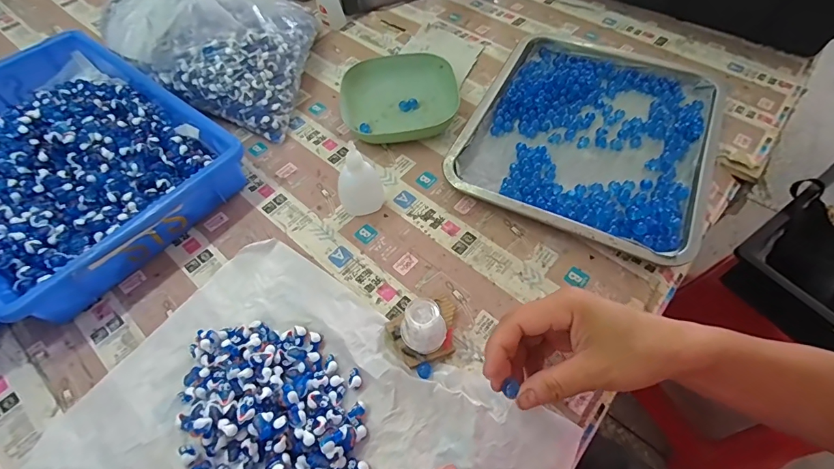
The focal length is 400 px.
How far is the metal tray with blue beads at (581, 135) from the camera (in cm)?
48.1
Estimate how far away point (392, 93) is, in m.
0.501
